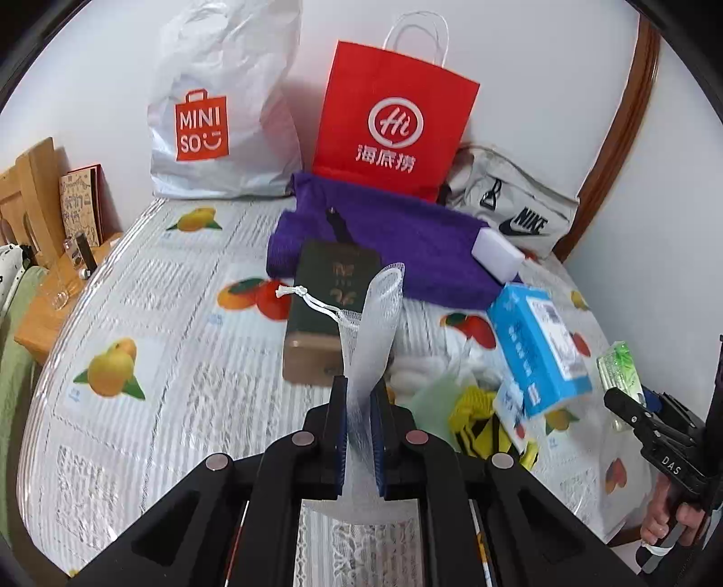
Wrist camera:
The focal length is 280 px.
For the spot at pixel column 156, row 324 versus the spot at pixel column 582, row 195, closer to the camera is the spot at pixel column 156, row 324.
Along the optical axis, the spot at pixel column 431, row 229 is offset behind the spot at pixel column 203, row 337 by 220 mm.
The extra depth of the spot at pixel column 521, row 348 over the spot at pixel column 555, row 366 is 41 mm.
